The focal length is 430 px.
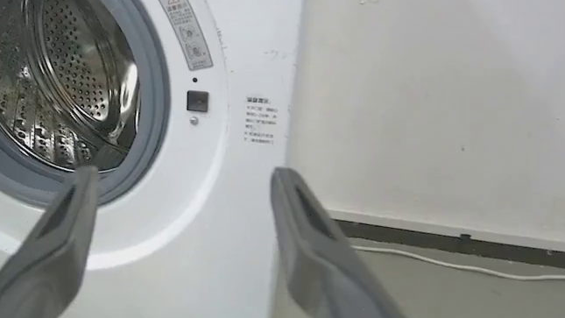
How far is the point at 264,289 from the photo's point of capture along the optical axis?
0.500 meters

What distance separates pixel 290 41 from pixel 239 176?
0.142 m

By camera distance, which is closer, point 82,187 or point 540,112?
point 82,187

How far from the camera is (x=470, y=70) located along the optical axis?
916 mm

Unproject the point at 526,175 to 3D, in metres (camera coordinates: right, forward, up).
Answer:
(0.478, 0.994, -0.033)

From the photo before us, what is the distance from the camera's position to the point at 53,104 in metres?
0.796

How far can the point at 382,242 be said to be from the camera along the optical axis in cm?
107.7

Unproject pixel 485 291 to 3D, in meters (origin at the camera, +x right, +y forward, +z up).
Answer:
(0.397, 0.977, -0.266)

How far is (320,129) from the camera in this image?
3.225 ft

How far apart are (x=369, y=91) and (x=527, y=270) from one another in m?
0.513

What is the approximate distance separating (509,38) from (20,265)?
96.3 cm

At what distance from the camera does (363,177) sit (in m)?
1.021

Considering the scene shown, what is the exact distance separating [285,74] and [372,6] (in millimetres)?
548

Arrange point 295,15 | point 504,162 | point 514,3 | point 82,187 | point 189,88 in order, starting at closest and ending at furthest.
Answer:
point 82,187 → point 295,15 → point 189,88 → point 514,3 → point 504,162

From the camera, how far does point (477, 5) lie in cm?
86.7

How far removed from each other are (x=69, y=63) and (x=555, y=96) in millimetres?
934

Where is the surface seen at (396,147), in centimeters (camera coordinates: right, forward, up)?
(23.2, 98.9, 2.5)

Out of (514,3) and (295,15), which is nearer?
(295,15)

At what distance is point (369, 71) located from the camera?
0.927m

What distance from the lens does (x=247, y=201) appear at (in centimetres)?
45.4

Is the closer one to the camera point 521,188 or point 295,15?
point 295,15

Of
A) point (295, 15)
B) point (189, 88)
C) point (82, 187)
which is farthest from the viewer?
point (189, 88)

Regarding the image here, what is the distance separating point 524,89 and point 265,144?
68.8cm
